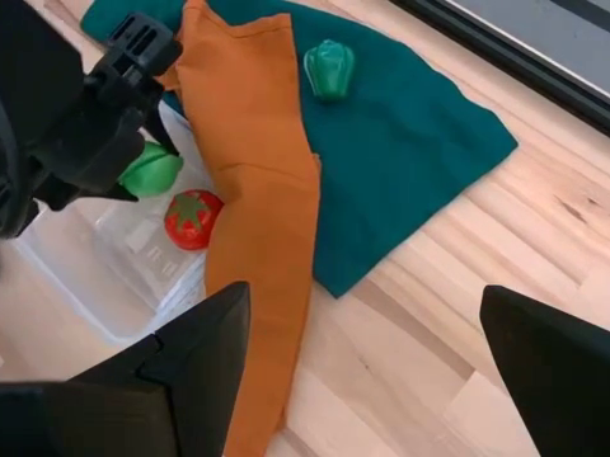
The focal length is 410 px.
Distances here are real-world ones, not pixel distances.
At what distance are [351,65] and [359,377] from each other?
0.288 m

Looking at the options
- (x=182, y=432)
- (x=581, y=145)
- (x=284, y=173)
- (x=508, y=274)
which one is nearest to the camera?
(x=182, y=432)

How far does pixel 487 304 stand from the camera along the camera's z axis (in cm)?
10.5

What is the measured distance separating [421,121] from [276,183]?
17.0cm

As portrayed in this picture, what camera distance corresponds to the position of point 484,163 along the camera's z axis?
14.68 inches

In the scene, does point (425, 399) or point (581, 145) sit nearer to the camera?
point (425, 399)

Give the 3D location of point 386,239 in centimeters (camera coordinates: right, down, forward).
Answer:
(7.5, 1.0, 37.0)

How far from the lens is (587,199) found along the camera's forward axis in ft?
1.174

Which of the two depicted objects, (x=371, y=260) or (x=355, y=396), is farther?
(x=371, y=260)

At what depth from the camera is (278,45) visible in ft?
1.422

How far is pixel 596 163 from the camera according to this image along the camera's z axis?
36.6 cm

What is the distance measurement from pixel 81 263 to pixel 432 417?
13.81 inches

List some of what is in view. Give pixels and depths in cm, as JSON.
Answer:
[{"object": "teal cloth", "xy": [411, 140], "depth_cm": 39.2}, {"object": "orange cloth", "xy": [259, 191], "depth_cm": 31.1}, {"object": "dark green pepper", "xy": [328, 67], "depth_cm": 38.9}]

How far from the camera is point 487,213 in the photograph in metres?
0.367

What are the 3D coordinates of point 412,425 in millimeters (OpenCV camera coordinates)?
(87, 159, 325)

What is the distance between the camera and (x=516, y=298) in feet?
0.304

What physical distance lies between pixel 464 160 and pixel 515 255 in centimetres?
9.8

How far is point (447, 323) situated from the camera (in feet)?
1.130
